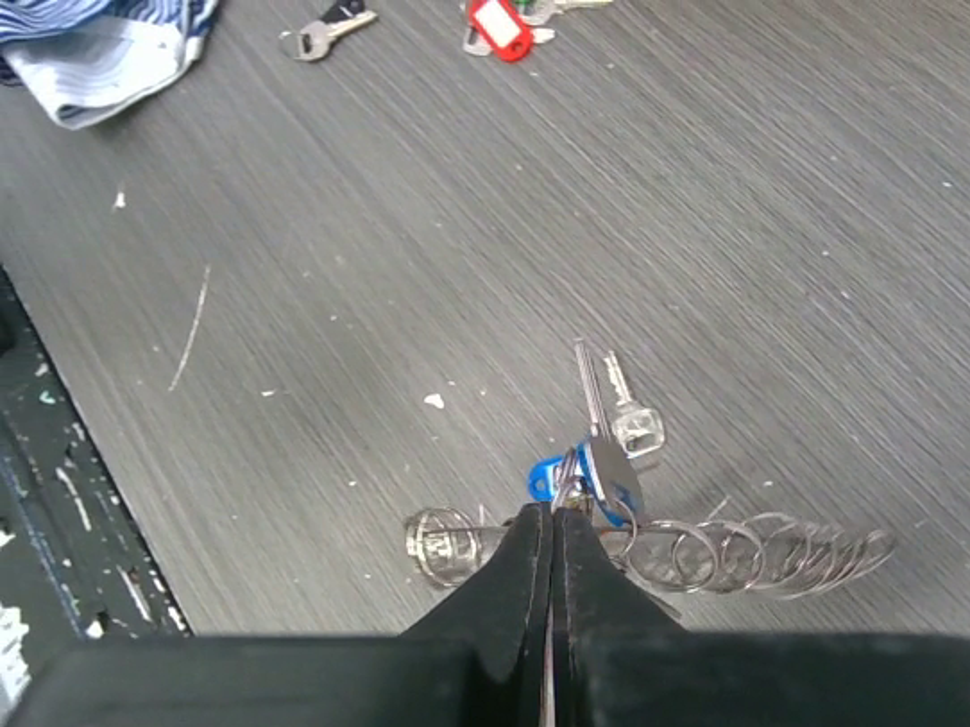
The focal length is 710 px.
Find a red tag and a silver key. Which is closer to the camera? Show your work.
Red tag: at (503, 34), depth ≈ 38.3 cm
Silver key: at (638, 425), depth ≈ 33.0 cm
Comparison: 33.0 < 38.3
Closer to the camera: silver key
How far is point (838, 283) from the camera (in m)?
0.314
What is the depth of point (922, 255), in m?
0.305
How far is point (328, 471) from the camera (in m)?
0.379
